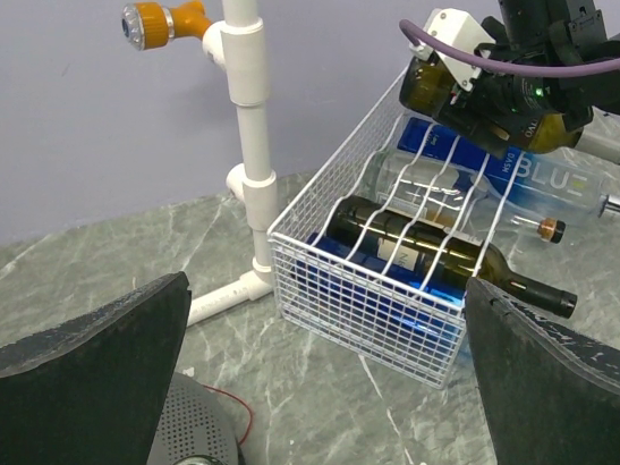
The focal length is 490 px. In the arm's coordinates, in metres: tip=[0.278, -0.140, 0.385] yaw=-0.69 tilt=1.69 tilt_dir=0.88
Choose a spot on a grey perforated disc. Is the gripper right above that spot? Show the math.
Grey perforated disc: pixel (189, 437)
Spot straight below the gripper: below the image
Error right in the image ≈ -0.116 m
Error up in the image ≈ 0.078 m
Image right, in the arm's axes = (cos(yaw), sin(yaw)) = (cos(-0.69), sin(-0.69)) = (0.771, -0.637)
Image up, in the arm's axes = (-sin(yaw), cos(yaw)) = (0.637, 0.771)
Move = error right * image right + error up * image up = -0.116 * (0.771, -0.637) + 0.078 * (0.637, 0.771) = (-0.040, 0.134) m
Target = tip + move = (0.278, -0.140) + (-0.040, 0.134) = (0.238, -0.006) m
Length of the move = sqrt((-0.040)^2 + 0.134^2) = 0.140 m
Lined up (within 0.02 m)? 0.140 >= 0.02, so no
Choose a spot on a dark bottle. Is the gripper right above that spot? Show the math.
Dark bottle: pixel (433, 255)
Spot straight below the gripper: below the image
Error right in the image ≈ 0.109 m
Error up in the image ≈ 0.269 m
Image right, in the arm's axes = (cos(yaw), sin(yaw)) = (cos(-0.69), sin(-0.69)) = (0.771, -0.637)
Image up, in the arm's axes = (-sin(yaw), cos(yaw)) = (0.637, 0.771)
Move = error right * image right + error up * image up = 0.109 * (0.771, -0.637) + 0.269 * (0.637, 0.771) = (0.255, 0.138) m
Target = tip + move = (0.278, -0.140) + (0.255, 0.138) = (0.533, -0.002) m
Length of the move = sqrt(0.255^2 + 0.138^2) = 0.290 m
Lined up (within 0.02 m)? 0.290 >= 0.02, so no
